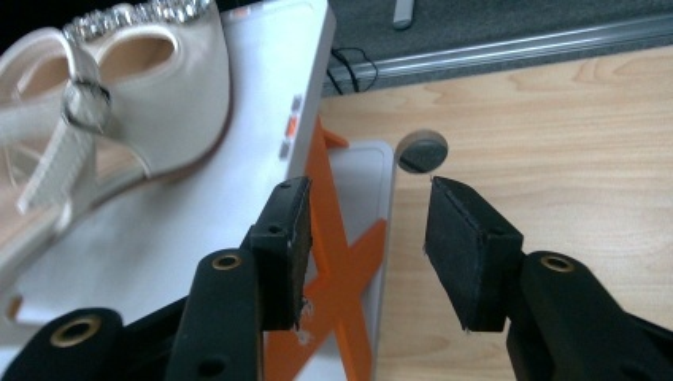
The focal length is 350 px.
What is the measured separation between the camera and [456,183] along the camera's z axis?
97 millimetres

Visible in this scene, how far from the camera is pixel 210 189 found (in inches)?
6.60

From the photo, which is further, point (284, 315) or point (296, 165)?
point (296, 165)

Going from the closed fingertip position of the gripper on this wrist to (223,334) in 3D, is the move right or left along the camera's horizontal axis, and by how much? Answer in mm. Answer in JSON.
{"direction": "left", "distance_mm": 26}

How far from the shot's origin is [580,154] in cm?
27.4

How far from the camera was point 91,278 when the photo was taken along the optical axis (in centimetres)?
17.8

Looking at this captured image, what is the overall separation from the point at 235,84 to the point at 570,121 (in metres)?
0.27

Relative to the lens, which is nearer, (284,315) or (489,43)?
(284,315)

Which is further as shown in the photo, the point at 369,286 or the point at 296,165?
the point at 369,286

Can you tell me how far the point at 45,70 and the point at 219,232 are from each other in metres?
0.17

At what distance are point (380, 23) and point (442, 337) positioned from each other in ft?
4.46

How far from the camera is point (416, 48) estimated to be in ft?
4.04

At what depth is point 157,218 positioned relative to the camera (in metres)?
0.17

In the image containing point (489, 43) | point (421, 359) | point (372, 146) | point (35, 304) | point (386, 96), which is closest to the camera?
point (35, 304)

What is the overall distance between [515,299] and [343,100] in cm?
34.8

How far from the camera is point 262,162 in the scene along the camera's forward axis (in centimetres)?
16.0

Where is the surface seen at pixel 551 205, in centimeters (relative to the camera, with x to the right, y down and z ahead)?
(16.7, 1.2, 26.6)

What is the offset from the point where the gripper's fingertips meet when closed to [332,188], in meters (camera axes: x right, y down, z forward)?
(-0.011, -0.008, 0.078)

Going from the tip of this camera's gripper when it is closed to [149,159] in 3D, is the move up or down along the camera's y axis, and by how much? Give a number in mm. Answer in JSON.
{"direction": "up", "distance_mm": 22}

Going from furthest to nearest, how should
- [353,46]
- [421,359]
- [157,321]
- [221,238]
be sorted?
[353,46], [421,359], [221,238], [157,321]

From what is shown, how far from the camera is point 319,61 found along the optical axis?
18.2cm

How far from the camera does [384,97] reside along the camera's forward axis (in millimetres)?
376

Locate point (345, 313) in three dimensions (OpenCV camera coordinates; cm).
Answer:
(0.5, 7.3, 20.3)

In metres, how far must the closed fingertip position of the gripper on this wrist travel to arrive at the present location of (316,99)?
0.09

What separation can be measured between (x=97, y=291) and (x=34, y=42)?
152 mm

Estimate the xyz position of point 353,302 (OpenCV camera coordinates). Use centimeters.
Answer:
(1.1, 6.9, 21.2)

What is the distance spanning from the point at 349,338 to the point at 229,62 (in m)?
0.18
